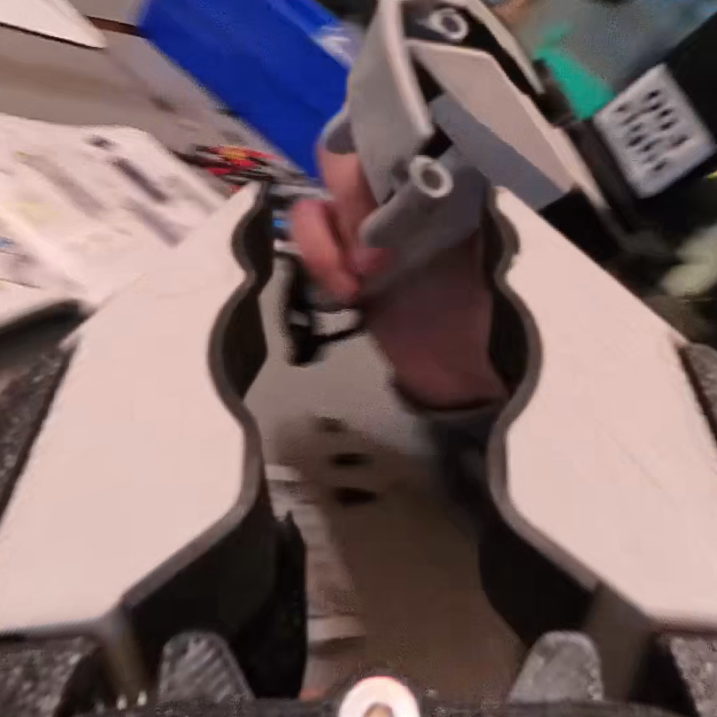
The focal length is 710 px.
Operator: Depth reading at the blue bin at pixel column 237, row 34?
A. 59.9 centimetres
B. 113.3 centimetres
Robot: A
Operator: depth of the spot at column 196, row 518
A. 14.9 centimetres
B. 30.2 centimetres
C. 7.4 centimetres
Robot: C
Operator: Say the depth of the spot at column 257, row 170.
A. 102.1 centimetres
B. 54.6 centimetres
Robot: B
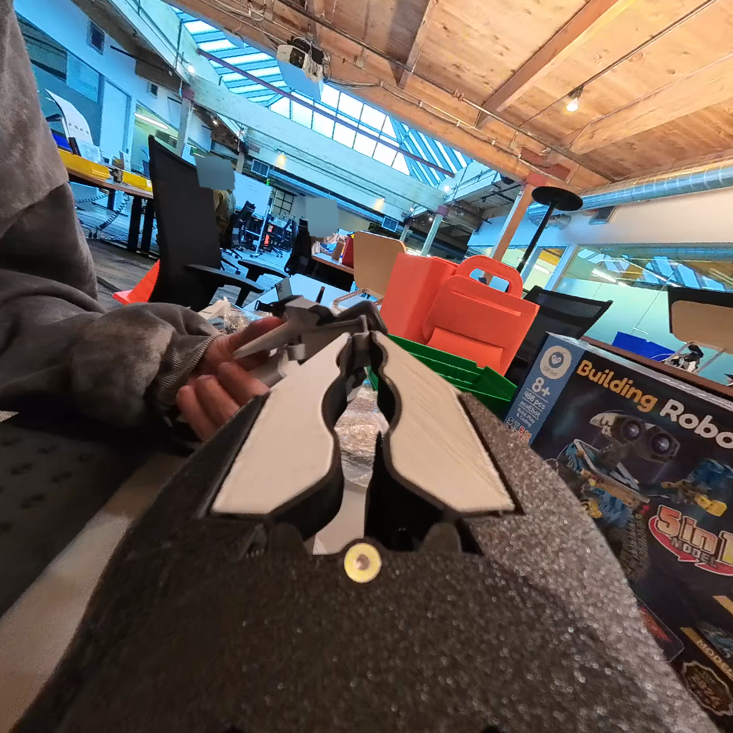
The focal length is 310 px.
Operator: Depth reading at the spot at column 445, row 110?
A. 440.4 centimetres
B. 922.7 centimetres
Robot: A
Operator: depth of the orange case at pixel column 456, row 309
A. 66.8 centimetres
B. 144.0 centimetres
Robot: A
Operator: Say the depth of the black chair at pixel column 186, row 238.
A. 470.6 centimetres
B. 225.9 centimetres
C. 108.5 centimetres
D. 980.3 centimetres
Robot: C
